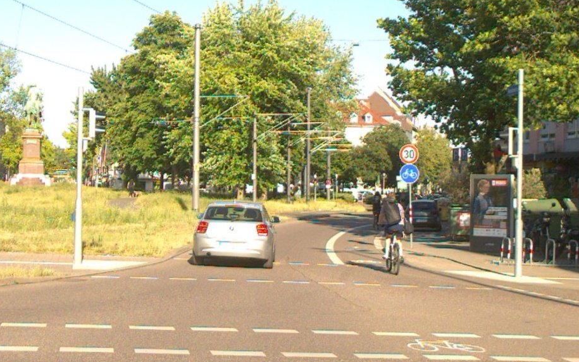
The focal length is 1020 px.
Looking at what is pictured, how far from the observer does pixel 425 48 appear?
1790 inches

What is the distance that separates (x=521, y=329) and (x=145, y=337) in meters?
4.77

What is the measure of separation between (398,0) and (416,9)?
0.86 metres

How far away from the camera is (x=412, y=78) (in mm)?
41298

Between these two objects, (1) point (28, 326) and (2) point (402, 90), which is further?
(2) point (402, 90)

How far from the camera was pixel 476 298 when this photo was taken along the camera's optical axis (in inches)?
676

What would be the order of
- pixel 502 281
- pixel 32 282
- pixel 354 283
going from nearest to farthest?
pixel 32 282
pixel 354 283
pixel 502 281

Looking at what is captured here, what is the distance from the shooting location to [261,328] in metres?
11.6

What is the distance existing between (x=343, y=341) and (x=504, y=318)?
3.83 m

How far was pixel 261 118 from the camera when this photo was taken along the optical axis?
79.4 meters

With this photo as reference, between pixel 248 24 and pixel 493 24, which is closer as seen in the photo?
pixel 493 24

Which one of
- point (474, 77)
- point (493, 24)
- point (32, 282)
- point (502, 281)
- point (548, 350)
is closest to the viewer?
point (548, 350)

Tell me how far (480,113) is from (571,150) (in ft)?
60.7

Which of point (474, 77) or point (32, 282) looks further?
point (474, 77)

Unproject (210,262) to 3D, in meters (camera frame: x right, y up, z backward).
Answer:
(-1.84, -1.80, -23.75)

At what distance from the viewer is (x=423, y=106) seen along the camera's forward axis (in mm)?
42915

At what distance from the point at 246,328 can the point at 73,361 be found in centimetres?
312

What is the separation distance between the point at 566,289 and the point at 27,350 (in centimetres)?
1362

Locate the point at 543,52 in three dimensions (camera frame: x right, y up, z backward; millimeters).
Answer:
(8137, 3946, -34107)

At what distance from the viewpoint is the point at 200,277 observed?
62.5ft

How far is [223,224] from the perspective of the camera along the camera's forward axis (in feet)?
70.1

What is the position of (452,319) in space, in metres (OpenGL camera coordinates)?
(2.09, -1.70, -13.53)

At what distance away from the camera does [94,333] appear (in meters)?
10.6
